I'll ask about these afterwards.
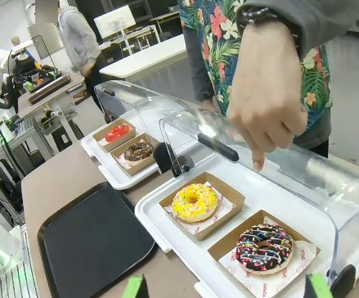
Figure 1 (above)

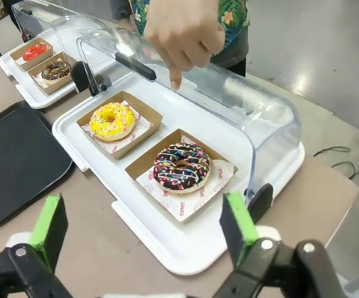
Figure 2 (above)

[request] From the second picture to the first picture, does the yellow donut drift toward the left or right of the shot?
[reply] right
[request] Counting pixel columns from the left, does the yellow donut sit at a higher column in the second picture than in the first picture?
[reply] no
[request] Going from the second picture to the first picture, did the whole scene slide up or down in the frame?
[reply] down
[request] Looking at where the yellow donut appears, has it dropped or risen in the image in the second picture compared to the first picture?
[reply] risen
